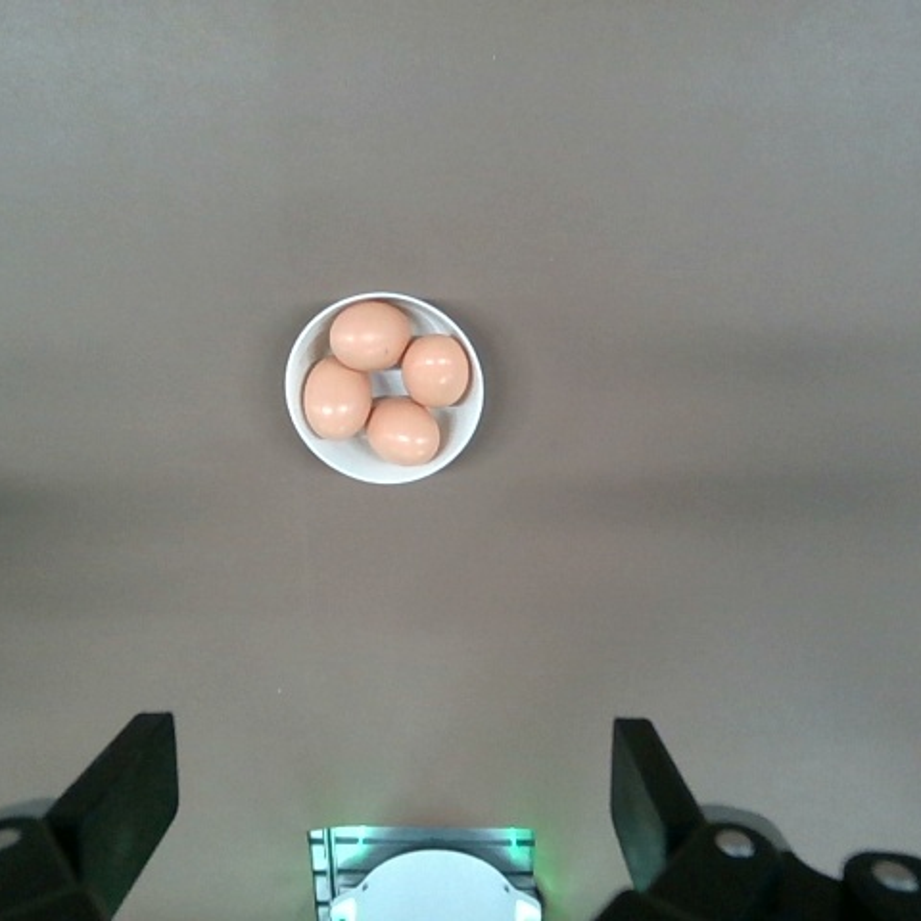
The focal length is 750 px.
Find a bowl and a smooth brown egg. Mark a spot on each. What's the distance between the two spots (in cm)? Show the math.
Bowl: at (354, 459), depth ≈ 47.2 cm
Smooth brown egg: at (403, 432), depth ≈ 45.7 cm
Gap across the image ≈ 3.6 cm
Depth gap = 47.2 - 45.7 = 1.5 cm
Total distance = √(gap across the image² + depth gap²) = √(3.6² + 1.5²) = 3.9 cm
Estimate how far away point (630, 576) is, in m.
0.548
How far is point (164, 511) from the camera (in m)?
0.531
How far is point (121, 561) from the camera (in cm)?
54.7
